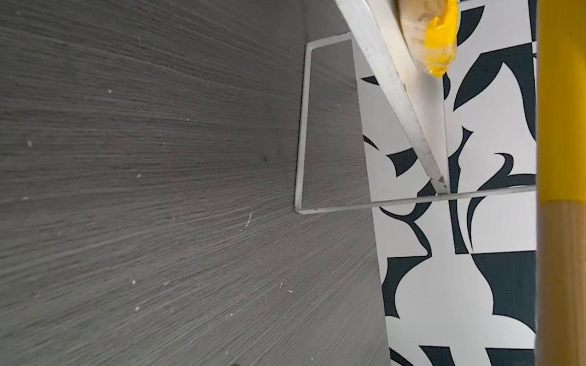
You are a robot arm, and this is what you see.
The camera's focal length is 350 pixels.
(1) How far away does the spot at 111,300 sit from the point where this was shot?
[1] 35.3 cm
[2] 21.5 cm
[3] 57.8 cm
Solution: 2
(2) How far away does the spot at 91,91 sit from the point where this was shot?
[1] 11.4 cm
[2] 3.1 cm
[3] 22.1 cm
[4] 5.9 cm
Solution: 3
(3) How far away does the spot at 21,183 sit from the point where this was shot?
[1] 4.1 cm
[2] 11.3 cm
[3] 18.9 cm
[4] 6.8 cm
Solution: 3
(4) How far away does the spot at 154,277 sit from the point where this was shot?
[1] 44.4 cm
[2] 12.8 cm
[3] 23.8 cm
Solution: 3
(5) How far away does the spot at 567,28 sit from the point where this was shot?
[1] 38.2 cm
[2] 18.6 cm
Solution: 2
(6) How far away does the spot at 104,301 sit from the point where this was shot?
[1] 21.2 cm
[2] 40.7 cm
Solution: 1
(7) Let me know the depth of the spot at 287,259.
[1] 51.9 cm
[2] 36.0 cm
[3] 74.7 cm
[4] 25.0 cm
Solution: 2
